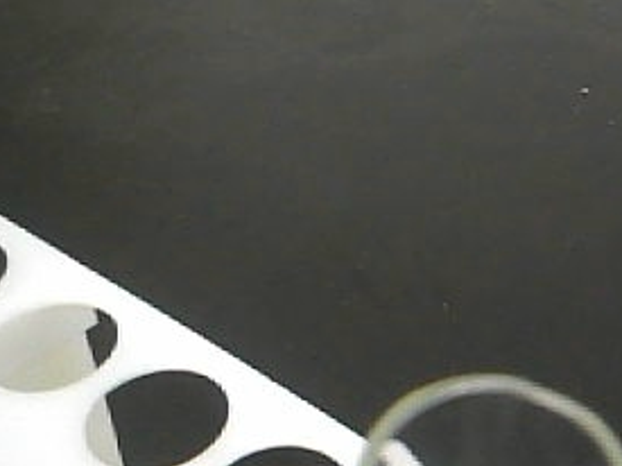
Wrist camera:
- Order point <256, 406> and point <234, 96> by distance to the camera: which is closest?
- Point <256, 406>
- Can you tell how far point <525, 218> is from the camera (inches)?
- 15.2in
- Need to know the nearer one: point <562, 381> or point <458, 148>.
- Point <562, 381>
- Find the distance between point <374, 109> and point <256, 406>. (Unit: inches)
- 10.4in
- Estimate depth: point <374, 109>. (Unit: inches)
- 17.5in
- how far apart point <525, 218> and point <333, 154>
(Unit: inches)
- 3.1in
